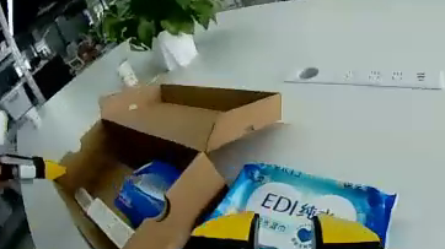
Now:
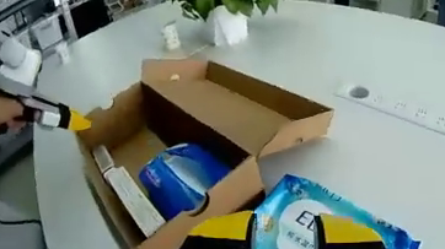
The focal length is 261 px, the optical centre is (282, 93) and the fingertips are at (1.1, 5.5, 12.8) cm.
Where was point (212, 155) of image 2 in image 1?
[172, 165]
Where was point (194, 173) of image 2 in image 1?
[159, 185]
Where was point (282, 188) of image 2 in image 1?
[243, 178]
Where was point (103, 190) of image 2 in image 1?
[86, 226]
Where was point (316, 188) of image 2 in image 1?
[276, 170]
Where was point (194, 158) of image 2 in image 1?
[158, 173]
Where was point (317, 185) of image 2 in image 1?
[277, 167]
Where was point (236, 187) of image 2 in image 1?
[194, 185]
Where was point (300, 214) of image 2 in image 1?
[265, 197]
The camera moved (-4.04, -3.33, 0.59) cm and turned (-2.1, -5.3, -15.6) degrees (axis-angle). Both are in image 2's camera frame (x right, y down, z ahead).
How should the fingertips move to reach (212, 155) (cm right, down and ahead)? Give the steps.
Match in image 1: (172, 165)
Lens distortion: significant, but it mostly cancels in the depth
With the camera's turn undone = (172, 165) rotated by (2.1, 5.3, 15.6) degrees = (187, 125)
Shift in y = 125 - 155 = -30 px
Pixels from centre = 125 - 93 = 32 px
Depth = (focal length · move down - pixels from centre · move ahead) / shift = (261 · (-3.33) - 32 · 0.59) / (-30) = (-869.13 - 18.88) / (-30) = -888.01 / (-30) = 29.6 cm
Right of the camera ≈ -8.3 cm
Down from the camera ≈ 7.5 cm
From the fingertips = (right, down, depth) - fingertips = (-8.3, 7.5, 29.6) - (1.1, 5.5, 12.8) = (-9.4, 2.0, 16.8) cm
If I closed now, would that point be between the fingertips? no
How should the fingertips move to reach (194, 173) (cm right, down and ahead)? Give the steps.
Match in image 1: (159, 185)
Lens distortion: significant, but it mostly cancels in the depth
With the camera's turn undone = (159, 185) rotated by (2.1, 5.3, 15.6) degrees = (171, 140)
Shift in y = 140 - 173 = -33 px
Pixels from centre = 140 - 93 = 47 px
Depth = (focal length · move down - pixels from centre · move ahead) / shift = (261 · (-3.33) - 47 · 0.59) / (-33) = (-869.13 - 27.73) / (-33) = -896.86 / (-33) = 27.2 cm
Right of the camera ≈ -9.9 cm
Down from the camera ≈ 9.1 cm
From the fingertips = (right, down, depth) - fingertips = (-9.9, 9.1, 27.2) - (1.1, 5.5, 12.8) = (-11.0, 3.6, 14.4) cm
If I closed now, would that point be between the fingertips? no
